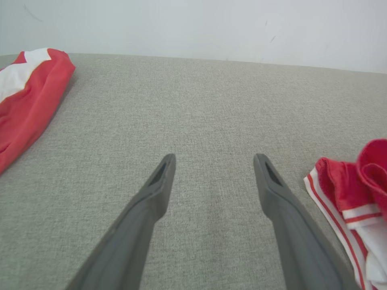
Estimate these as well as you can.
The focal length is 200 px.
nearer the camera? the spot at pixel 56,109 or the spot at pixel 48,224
the spot at pixel 48,224

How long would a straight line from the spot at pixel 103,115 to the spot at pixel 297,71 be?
approximately 13.6 inches

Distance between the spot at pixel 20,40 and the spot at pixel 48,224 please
approximately 20.5 inches

